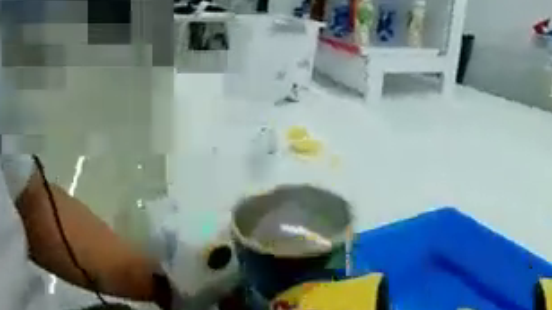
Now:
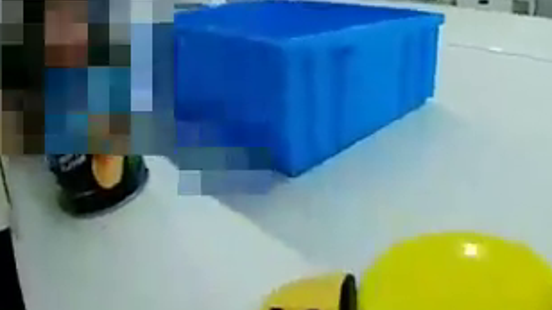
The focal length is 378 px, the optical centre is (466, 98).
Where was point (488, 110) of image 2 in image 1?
out of view
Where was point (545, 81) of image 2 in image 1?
out of view
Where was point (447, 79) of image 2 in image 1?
out of view
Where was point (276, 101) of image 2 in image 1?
out of view
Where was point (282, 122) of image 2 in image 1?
out of view
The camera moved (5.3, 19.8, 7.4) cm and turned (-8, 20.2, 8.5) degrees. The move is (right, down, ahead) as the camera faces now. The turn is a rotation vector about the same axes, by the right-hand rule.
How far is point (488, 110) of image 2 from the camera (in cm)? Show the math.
Match in image 1: out of view, so can't triangulate
Estimated depth ~ 31.3 cm
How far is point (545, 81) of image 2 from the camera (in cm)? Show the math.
Match in image 1: out of view, so can't triangulate
Estimated depth ~ 41.5 cm
